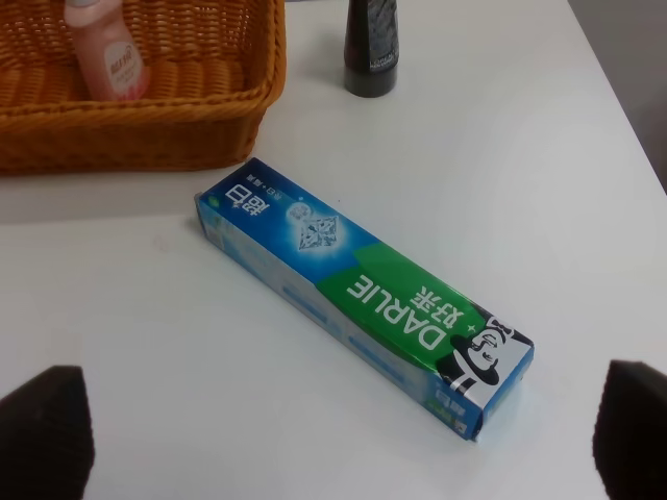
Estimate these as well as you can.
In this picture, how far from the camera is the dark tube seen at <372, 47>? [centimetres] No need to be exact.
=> 51 cm.
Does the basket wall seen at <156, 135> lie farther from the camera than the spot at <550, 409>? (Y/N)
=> Y
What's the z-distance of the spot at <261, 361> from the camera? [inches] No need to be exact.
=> It's 16 in away.
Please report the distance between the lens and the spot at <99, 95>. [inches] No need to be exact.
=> It's roughly 20 in from the lens.
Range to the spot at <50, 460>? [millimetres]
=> I'd say 98 mm.
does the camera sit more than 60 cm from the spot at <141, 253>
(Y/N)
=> N
